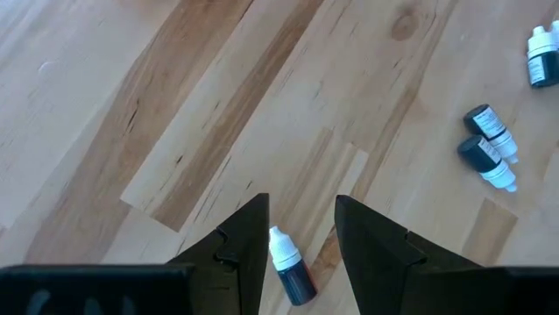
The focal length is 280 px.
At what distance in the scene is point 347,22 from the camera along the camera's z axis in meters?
0.222

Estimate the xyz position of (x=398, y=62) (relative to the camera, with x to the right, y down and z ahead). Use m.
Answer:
(0.093, -0.075, 0.222)

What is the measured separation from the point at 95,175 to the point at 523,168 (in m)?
0.317

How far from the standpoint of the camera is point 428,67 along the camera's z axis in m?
0.225

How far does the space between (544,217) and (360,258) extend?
231mm

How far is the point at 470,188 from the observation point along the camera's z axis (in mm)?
215

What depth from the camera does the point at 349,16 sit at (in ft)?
0.730

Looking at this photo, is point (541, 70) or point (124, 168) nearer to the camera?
point (124, 168)

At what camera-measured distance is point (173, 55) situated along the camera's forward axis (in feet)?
0.660

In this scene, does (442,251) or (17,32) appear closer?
(442,251)

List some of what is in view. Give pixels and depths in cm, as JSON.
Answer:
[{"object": "red bottle", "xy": [291, 268], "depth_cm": 17.5}]

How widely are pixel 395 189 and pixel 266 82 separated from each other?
12.3cm

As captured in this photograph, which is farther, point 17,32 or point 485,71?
point 485,71

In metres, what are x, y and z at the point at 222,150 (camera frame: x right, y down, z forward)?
(-0.039, -0.005, 0.196)

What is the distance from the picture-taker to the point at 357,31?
8.73 inches

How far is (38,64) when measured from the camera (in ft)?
0.621

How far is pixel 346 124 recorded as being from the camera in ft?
0.688

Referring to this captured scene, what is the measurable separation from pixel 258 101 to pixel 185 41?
6.8 cm
